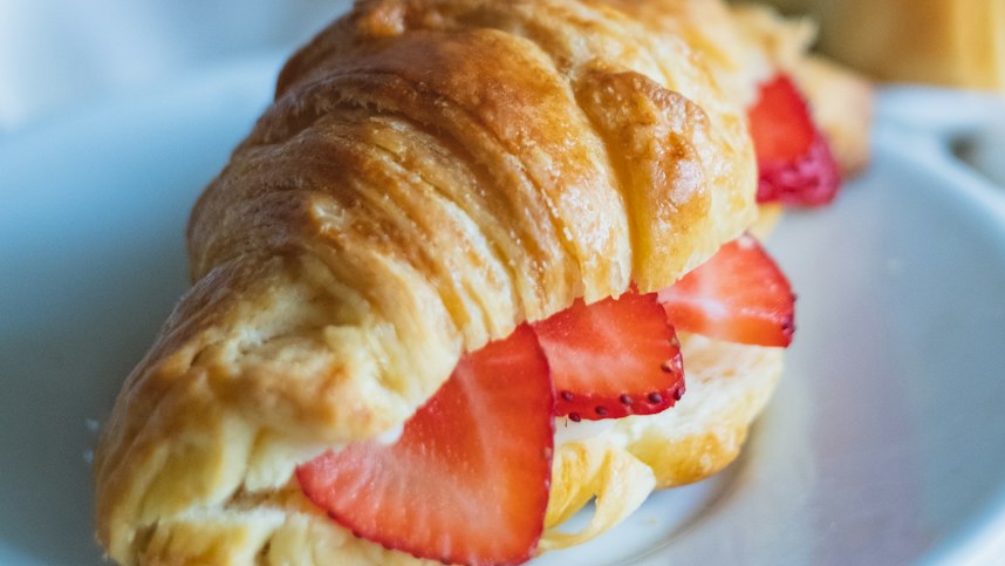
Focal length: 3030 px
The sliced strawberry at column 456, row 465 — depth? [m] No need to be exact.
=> 0.34 m.
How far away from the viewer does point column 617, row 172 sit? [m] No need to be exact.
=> 0.36 m.
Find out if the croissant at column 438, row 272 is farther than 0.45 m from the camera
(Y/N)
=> N.
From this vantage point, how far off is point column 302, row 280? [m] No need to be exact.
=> 0.35 m.
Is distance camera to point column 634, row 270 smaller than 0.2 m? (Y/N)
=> N.
